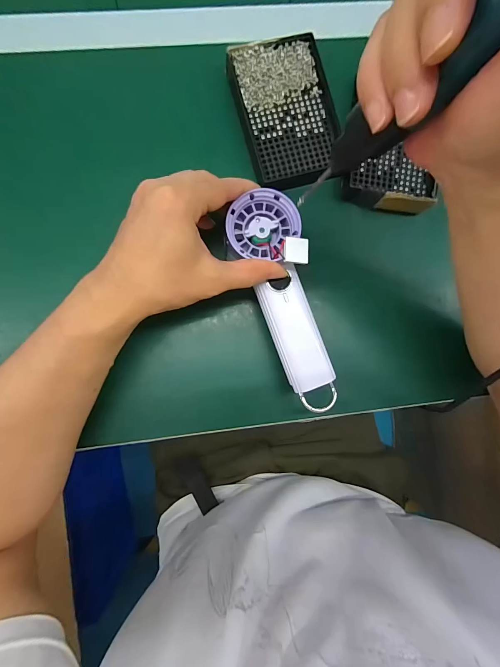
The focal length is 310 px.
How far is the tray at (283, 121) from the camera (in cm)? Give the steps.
Opposite edges: (263, 41), (304, 186)
Physical size ~ 15.0 cm
Size in pixels = sqrt((304 - 263)**2 + (186 - 41)**2) = 151 px
Distance from the camera = focal length * physical size / size in pixels = 310 * 15.0 / 151 = 30.8 cm
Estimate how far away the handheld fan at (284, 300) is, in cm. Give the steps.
Opposite edges: (265, 188), (313, 413)
Physical size ~ 19.8 cm
Size in pixels = sqrt((313 - 265)**2 + (413 - 188)**2) = 230 px
Distance from the camera = focal length * physical size / size in pixels = 310 * 19.8 / 230 = 26.7 cm
